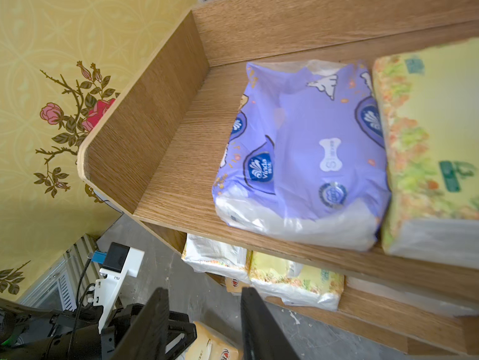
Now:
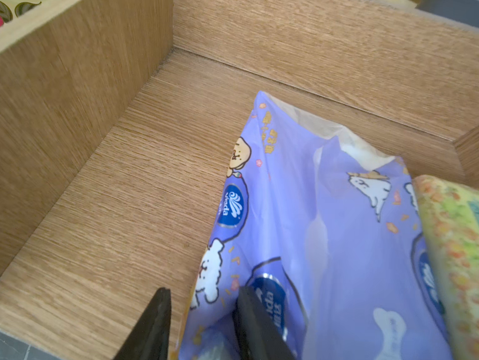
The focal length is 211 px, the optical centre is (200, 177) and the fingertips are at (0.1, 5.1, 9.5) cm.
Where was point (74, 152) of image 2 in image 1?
[161, 139]
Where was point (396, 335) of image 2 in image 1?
[333, 147]
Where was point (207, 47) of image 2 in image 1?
[230, 56]
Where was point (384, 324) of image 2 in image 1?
[326, 144]
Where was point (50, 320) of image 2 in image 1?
[162, 211]
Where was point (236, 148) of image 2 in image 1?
[241, 101]
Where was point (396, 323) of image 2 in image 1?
[334, 141]
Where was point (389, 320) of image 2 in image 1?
[329, 142]
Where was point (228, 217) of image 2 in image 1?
[232, 131]
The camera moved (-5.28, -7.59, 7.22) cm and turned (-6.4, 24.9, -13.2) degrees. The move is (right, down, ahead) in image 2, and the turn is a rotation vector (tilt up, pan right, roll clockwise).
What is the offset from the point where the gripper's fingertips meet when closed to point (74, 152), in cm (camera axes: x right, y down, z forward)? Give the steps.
In image 1: (161, 139)
Lens distortion: small
Without the rotation = (161, 139) rotated by (6.4, -24.9, 13.2) degrees = (64, 82)
Shift in y = 82 - 152 = -70 px
Pixels from centre = 82 - 177 = -95 px
Depth = (focal length * move down - pixels from centre * move ahead) / shift = (211 * (-7.59) - (-95) * 7.22) / (-70) = (-1601.49 - (-685.9)) / (-70) = -915.59 / (-70) = 13.1 cm
Right of the camera = (x - centre x) * depth / focal length = (74 - 200) * 13.1 / 211 = -7.8 cm
Down from the camera = (y - centre y) * depth / focal length = (152 - 177) * 13.1 / 211 = -1.6 cm
From the fingertips = (right, down, depth) - fingertips = (-7.8, -1.6, 13.1) - (0.1, 5.1, 9.5) = (-7.9, -6.7, 3.6) cm
Between the fingers? no
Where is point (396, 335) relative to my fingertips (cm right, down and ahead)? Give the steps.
In image 1: (333, 147)
Lens distortion: small
Without the rotation = (333, 147) rotated by (6.4, -24.9, 13.2) degrees = (234, 146)
Shift in y = 146 - 335 = -189 px
Pixels from centre = 146 - 177 = -31 px
Depth = (focal length * move down - pixels from centre * move ahead) / shift = (211 * (-7.59) - (-31) * 7.22) / (-189) = (-1601.49 - (-223.82)) / (-189) = -1377.67 / (-189) = 7.3 cm
Right of the camera: about 6.8 cm
Down from the camera: about 5.1 cm
From the fingertips = (right, down, depth) - fingertips = (6.8, 5.1, 7.3) - (0.1, 5.1, 9.5) = (6.7, 0.0, -2.2) cm
Between the fingers? no
